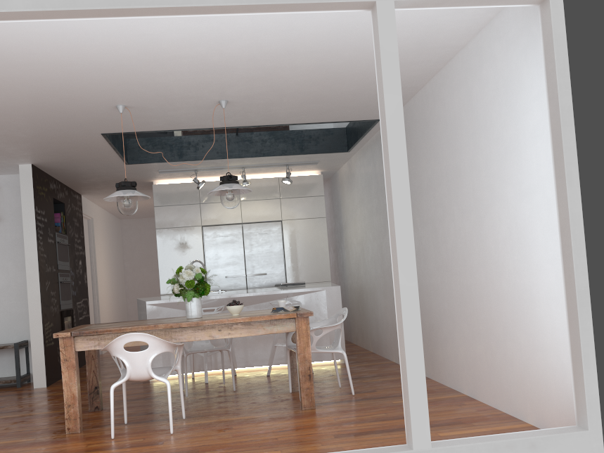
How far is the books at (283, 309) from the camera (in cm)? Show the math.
Edge pixels: (271, 310), (300, 308)
Actual span ≈ 23.5 cm
Span in the image = √((300 - 271)² + (310 - 308)²) = 29 px
Focal length ≈ 620 px
Distance = focal length · actual span / span in the image = 620 · 23.5 / 29 = 502.4 cm
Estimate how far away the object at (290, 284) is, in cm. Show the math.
Edge pixels: (274, 285), (305, 284)
Actual span ≈ 38.1 cm
Span in the image = √((305 - 274)² + (285 - 284)²) = 31 px
Distance = focal length · actual span / span in the image = 620 · 38.1 / 31 = 762.0 cm
